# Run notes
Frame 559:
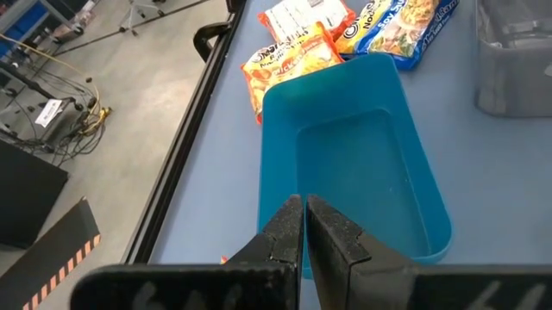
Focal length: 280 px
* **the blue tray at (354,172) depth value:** 274 millimetres
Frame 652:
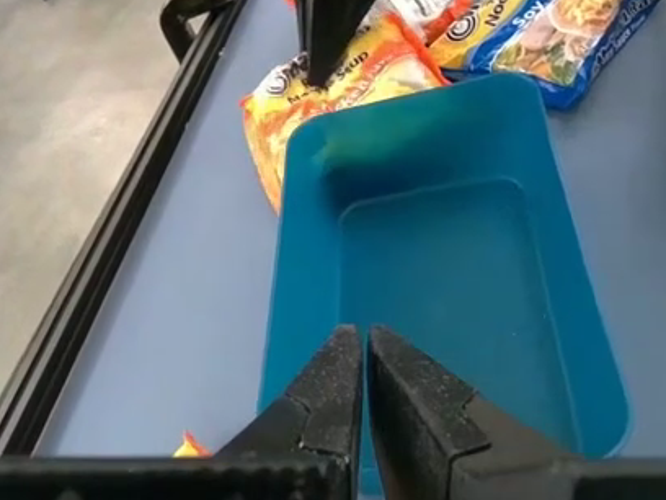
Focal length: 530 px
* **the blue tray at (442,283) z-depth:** 282 millimetres
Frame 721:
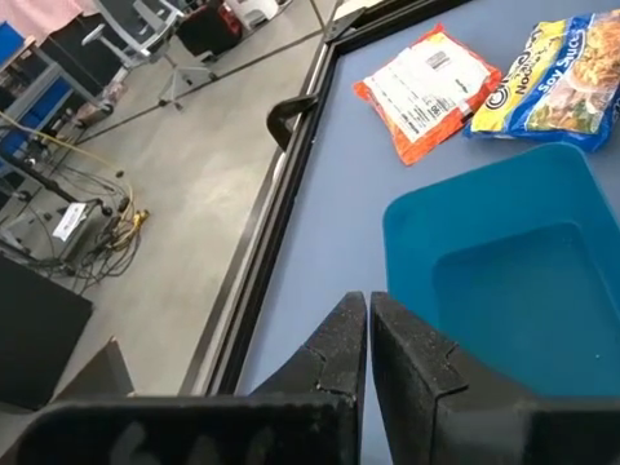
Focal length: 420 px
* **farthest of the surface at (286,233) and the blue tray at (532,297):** the surface at (286,233)
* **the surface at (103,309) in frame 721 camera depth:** 2359 millimetres
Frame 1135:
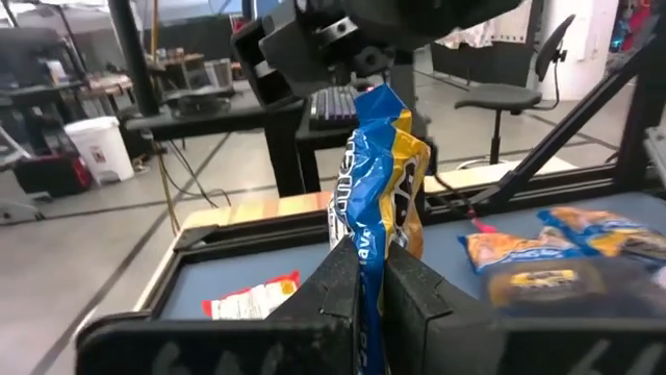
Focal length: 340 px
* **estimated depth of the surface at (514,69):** 3763 millimetres
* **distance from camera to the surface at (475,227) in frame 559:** 210 millimetres
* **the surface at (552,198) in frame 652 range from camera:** 246 millimetres
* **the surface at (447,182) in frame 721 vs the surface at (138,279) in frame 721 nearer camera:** the surface at (447,182) in frame 721
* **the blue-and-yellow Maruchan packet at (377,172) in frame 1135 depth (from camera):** 104 millimetres
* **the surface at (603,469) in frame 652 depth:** 36 millimetres
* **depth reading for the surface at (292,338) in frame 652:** 230 millimetres
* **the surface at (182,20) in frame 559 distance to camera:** 2957 millimetres
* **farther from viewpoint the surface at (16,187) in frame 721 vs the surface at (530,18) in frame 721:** the surface at (16,187) in frame 721
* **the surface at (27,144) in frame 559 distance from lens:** 2482 millimetres
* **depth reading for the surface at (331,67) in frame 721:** 601 millimetres
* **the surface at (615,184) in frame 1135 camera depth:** 543 millimetres
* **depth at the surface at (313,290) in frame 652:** 264 millimetres
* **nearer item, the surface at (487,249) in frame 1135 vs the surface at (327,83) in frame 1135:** the surface at (327,83) in frame 1135
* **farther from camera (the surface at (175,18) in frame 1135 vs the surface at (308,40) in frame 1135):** the surface at (175,18) in frame 1135
